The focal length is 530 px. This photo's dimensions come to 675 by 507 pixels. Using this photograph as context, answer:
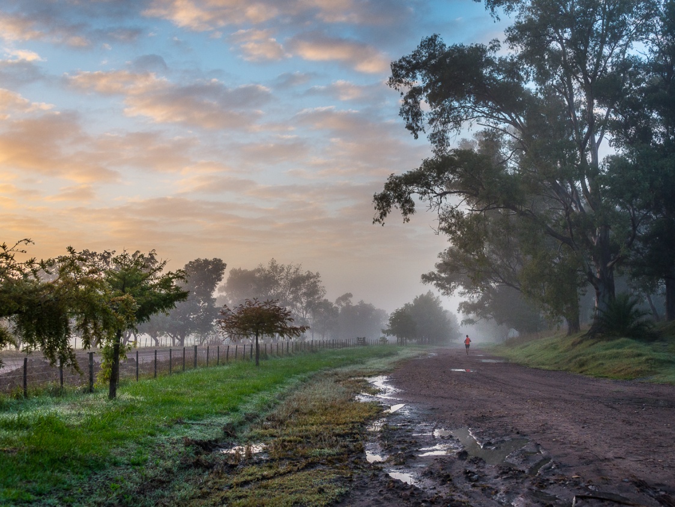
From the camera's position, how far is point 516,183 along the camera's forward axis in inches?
1163

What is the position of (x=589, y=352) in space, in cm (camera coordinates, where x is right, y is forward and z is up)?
(1348, 2793, -527)

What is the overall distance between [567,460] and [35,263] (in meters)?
8.73

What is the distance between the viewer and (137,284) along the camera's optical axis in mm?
14279

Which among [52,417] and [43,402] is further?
[43,402]

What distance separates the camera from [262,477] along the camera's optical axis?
755 cm

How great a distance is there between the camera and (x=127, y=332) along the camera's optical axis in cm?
7853

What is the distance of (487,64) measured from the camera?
32.0 meters

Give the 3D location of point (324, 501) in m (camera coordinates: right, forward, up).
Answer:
(-0.15, 6.41, -2.99)

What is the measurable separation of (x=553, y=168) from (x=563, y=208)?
6965 mm

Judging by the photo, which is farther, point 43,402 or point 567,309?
point 567,309

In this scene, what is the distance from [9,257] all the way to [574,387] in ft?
56.5

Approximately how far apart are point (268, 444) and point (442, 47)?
28.7 meters

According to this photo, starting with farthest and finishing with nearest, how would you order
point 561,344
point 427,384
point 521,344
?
point 521,344, point 561,344, point 427,384

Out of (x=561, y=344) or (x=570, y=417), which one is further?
(x=561, y=344)

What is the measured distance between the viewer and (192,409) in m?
12.3

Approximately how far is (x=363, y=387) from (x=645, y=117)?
28.1 metres

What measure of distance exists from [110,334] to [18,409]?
16.1 ft

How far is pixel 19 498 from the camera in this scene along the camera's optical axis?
6.17 metres

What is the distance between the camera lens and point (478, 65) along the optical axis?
31722 millimetres

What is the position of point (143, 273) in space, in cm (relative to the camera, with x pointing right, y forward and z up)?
(-529, 1461, -54)

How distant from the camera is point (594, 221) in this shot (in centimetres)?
3061

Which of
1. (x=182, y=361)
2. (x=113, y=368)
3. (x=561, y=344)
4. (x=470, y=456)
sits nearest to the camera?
(x=470, y=456)
